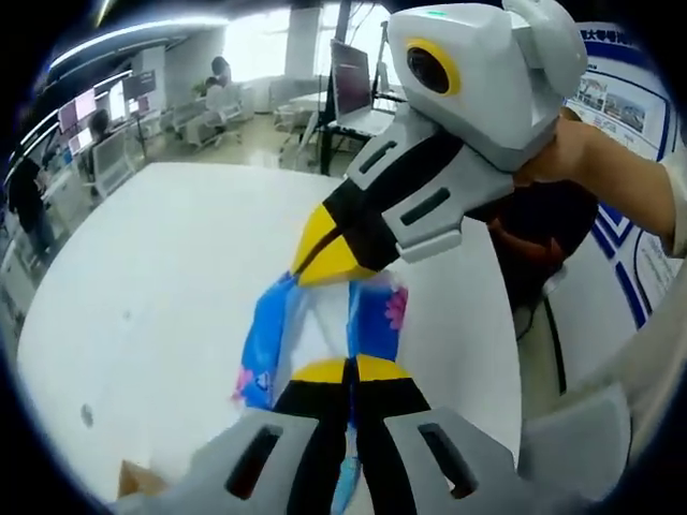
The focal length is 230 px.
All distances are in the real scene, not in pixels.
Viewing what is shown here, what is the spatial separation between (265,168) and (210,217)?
0.224 metres

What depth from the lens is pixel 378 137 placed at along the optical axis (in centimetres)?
12.3

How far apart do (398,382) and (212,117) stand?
137.52 inches

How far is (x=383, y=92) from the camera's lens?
48.29 inches

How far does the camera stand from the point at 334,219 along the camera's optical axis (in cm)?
12.4

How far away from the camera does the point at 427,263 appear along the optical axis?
36.7cm

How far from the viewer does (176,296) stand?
0.851 ft

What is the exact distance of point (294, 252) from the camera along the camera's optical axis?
349 millimetres

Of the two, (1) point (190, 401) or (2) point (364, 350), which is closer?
(2) point (364, 350)

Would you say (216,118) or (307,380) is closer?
(307,380)

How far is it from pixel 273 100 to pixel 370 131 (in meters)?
4.327

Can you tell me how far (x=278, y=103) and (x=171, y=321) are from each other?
4644mm

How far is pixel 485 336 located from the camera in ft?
0.910

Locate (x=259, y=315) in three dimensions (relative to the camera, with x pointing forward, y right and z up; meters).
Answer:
(0.131, -0.058, -0.038)

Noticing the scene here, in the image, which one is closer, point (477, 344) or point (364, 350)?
point (364, 350)

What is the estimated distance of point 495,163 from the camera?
0.264 ft

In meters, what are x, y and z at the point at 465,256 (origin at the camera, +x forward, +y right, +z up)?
(0.391, 0.214, -0.003)
